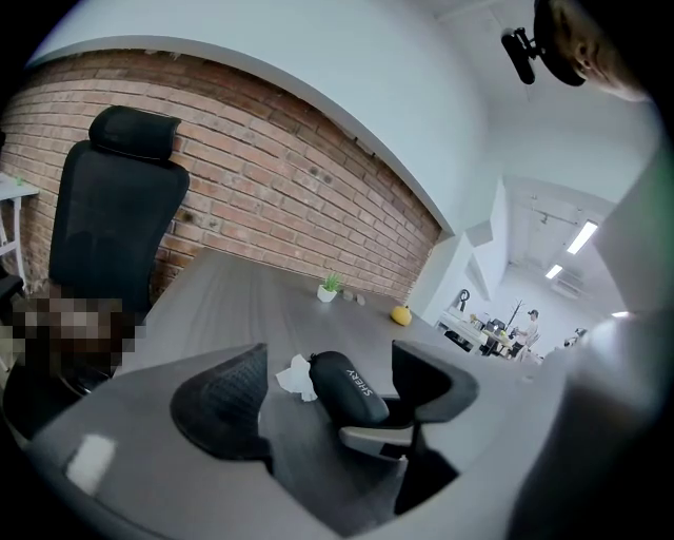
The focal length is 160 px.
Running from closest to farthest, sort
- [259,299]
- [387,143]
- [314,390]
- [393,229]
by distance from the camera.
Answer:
[314,390]
[259,299]
[387,143]
[393,229]

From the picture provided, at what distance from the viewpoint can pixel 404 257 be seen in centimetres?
108.2

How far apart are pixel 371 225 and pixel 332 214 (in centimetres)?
24.6

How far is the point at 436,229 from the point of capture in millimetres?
1161

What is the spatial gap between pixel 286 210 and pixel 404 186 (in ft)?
2.325

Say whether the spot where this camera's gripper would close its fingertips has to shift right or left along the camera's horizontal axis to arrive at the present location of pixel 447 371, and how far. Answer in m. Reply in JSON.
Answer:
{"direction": "right", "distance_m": 0.030}

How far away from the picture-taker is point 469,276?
207.4cm

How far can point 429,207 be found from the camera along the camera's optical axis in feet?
2.962

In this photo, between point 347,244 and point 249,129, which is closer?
point 249,129

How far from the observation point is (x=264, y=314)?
1.146 ft

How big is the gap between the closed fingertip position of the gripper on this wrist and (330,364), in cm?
14.9

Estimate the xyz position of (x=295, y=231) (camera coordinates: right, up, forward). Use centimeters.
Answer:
(-16.4, 15.5, 66.6)

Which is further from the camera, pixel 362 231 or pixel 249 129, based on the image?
pixel 362 231

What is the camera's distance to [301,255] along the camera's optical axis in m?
0.720

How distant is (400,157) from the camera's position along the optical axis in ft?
1.991

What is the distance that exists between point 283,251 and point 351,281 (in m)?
0.431

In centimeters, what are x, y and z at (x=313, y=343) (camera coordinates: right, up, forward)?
(-4.5, -17.0, 33.5)

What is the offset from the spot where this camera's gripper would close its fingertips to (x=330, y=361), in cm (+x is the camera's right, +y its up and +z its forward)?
(-1.3, -9.4, 11.9)

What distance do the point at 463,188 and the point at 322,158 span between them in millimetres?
1125

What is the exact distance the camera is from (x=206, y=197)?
0.459 meters

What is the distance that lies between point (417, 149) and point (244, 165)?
79.0cm

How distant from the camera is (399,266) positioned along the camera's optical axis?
1.090 meters

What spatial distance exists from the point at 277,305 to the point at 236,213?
392 mm

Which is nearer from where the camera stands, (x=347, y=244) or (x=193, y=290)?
(x=193, y=290)

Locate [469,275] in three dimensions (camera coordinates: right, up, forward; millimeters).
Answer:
(2137, -131, 2057)

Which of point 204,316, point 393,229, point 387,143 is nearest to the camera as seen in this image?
point 204,316

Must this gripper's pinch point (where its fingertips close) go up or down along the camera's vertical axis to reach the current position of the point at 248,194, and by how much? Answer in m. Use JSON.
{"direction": "up", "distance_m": 0.327}
